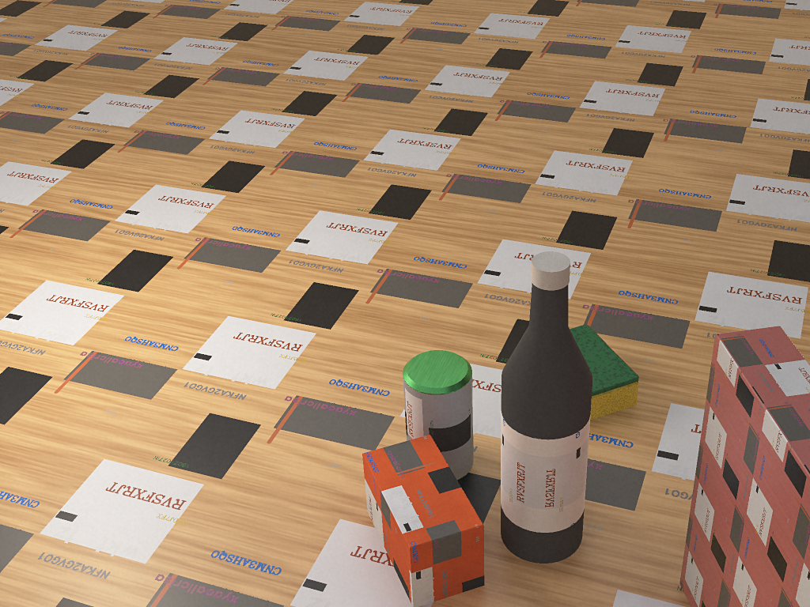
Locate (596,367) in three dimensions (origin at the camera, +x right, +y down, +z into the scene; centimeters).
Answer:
(20.2, 6.7, 116.6)

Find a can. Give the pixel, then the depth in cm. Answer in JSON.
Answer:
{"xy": [441, 405], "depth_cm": 102.6}

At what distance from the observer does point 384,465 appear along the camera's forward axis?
1002 mm

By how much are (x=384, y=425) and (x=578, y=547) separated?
0.838 feet

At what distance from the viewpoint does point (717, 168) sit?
1.593 meters

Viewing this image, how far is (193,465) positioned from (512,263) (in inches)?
19.83

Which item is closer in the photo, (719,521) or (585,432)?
(719,521)

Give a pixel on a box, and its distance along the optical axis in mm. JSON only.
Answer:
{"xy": [424, 520], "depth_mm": 943}

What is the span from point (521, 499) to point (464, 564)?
7.5 centimetres

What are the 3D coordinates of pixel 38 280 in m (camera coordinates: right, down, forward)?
(-0.476, -0.030, 1.430)

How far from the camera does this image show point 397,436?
45.21 inches

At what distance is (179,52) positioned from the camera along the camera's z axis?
6.753 ft

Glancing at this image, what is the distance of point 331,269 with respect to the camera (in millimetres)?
1419

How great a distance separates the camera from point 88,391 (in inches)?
48.58

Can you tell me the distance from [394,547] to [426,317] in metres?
0.399

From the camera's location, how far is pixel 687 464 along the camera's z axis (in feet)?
3.592

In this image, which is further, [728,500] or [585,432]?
[585,432]

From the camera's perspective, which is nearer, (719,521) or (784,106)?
(719,521)

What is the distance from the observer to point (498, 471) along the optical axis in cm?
109.9
